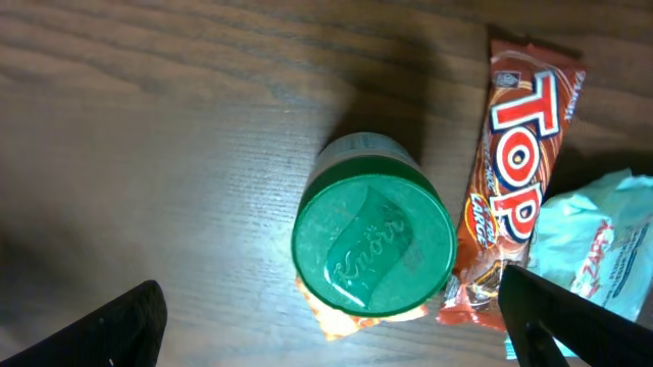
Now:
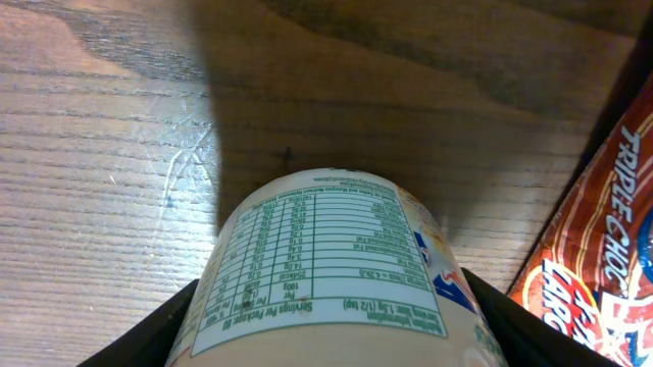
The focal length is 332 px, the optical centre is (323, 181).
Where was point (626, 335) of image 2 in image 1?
[503, 217]
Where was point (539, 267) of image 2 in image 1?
[469, 199]
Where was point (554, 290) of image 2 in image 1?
[476, 209]
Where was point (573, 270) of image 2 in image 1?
[480, 193]
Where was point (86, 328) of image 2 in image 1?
[225, 247]
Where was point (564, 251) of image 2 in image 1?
[475, 184]
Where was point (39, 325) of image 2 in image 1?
[201, 243]
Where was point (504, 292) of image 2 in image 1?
[458, 222]
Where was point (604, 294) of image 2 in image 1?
[490, 197]
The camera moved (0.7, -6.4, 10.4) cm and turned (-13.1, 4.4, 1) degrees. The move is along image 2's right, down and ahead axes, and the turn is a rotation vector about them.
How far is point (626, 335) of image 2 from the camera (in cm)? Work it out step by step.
In image 1: (503, 217)
Lens distortion: small
Corrected for the turn = (503, 217) rotated by (13.1, -4.4, -1) degrees = (472, 138)
Shift in y = 138 - 335 = -197 px
Pixels from centre = 138 - 181 = -43 px
Depth = (focal length × move down - pixels from centre × move ahead) / shift = (332 × (-6.4) - (-43) × 10.4) / (-197) = (-2124.8 - (-447.2)) / (-197) = -1677.6 / (-197) = 8.5 cm
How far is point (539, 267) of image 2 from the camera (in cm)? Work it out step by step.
In image 1: (469, 199)
Lens distortion: small
Corrected for the turn = (469, 199) rotated by (13.1, -4.4, -1) degrees = (441, 121)
Shift in y = 121 - 267 = -146 px
Pixels from centre = 121 - 181 = -60 px
Depth = (focal length × move down - pixels from centre × move ahead) / shift = (332 × (-6.4) - (-60) × 10.4) / (-146) = (-2124.8 - (-624)) / (-146) = -1500.8 / (-146) = 10.3 cm
